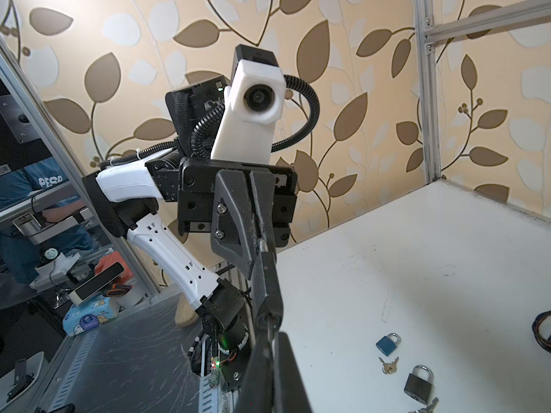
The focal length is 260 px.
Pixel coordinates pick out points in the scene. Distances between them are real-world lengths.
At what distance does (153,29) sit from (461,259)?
2.858 ft

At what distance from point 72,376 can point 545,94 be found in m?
1.259

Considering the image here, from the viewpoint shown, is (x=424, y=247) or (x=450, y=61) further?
(x=450, y=61)

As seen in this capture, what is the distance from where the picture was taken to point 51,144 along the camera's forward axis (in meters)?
0.620

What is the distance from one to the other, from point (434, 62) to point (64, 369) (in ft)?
4.305

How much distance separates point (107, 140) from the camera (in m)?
0.664

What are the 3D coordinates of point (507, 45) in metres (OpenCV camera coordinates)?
(0.516, -0.337, 0.564)

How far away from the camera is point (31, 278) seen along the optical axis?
45.12 inches

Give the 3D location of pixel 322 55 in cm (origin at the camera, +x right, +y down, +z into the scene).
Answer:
(13.0, -39.5, 70.6)

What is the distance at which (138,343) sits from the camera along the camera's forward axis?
0.675 meters

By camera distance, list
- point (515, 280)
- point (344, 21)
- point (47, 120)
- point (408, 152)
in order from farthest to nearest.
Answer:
point (408, 152), point (344, 21), point (47, 120), point (515, 280)

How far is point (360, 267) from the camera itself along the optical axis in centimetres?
65.3

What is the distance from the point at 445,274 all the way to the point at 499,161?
14.03 inches

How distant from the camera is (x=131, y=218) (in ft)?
1.575

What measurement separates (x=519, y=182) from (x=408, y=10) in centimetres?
53.0

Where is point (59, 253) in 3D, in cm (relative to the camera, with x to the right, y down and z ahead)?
(-99.8, 20.4, 117.8)

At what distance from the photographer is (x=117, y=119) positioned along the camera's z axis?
0.652 metres

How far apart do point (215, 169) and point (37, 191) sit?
85.2 centimetres

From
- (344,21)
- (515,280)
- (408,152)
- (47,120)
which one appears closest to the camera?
(515,280)

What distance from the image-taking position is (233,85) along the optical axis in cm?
17.4

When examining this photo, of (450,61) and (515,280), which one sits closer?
(515,280)

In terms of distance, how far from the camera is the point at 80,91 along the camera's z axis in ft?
2.013

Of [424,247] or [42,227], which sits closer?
[424,247]
